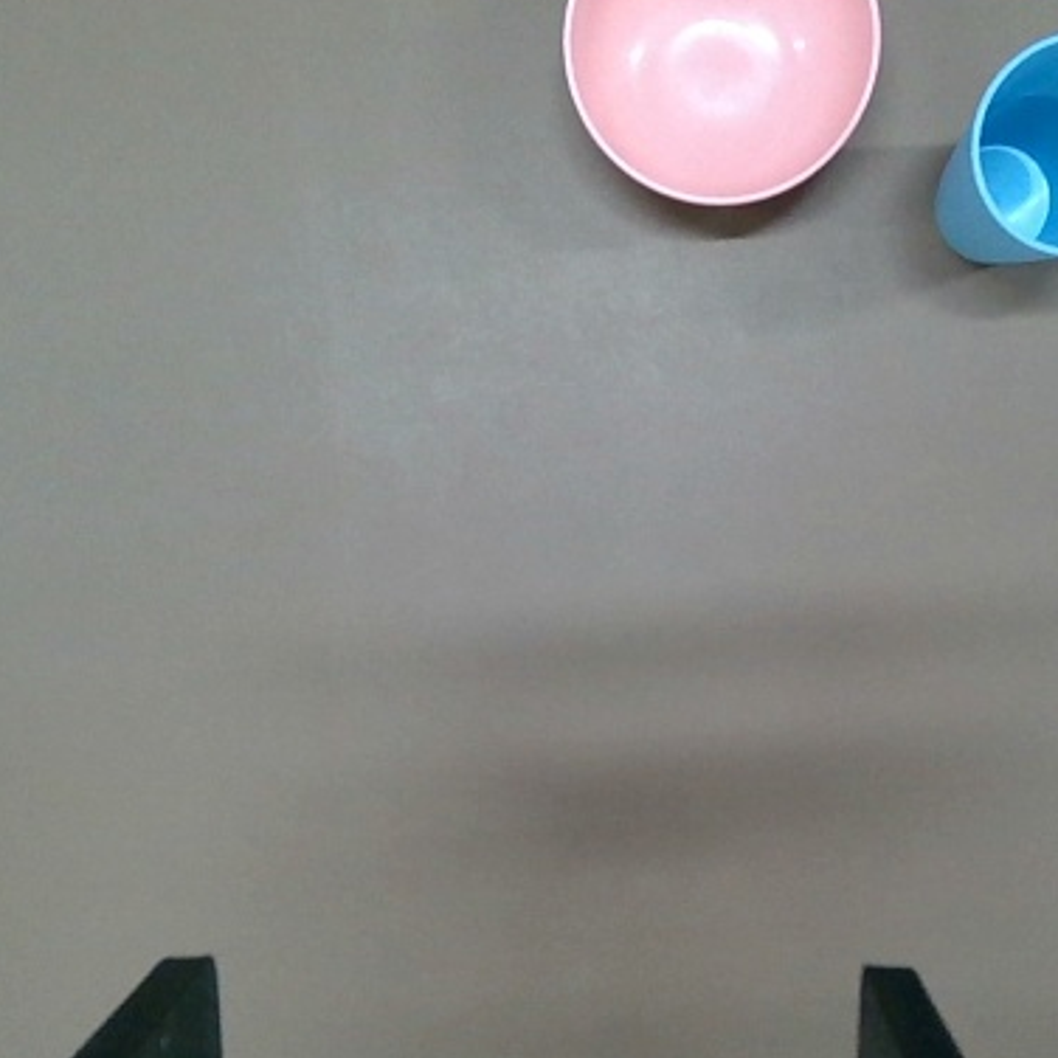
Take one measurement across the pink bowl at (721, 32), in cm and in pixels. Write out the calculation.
Actual size: about 13.3 cm
Edge pixels: (566, 59), (876, 59)
Size in pixels = 876 - 566 = 310 px
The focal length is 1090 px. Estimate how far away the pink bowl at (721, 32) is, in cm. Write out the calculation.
Distance = focal length * actual size / size in pixels = 1090 * 13.3 / 310 = 46.8 cm
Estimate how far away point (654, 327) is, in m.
0.533
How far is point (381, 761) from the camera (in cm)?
56.3
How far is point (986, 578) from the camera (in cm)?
54.5
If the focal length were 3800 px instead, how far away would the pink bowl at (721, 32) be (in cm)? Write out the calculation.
Distance = focal length * actual size / size in pixels = 3800 * 13.3 / 310 = 163.0 cm
